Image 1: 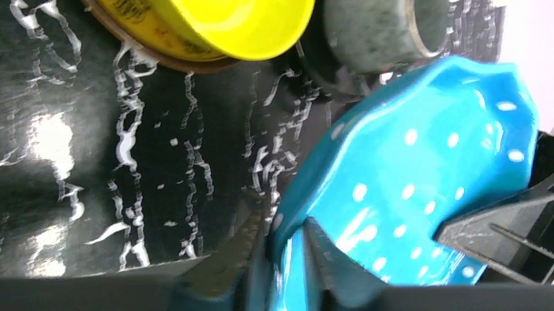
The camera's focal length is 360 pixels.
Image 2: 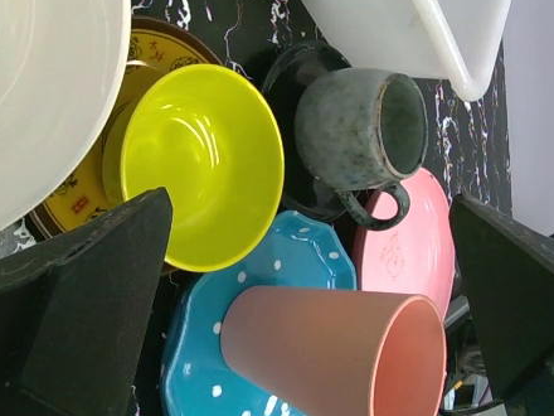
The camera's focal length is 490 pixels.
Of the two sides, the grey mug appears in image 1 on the right.
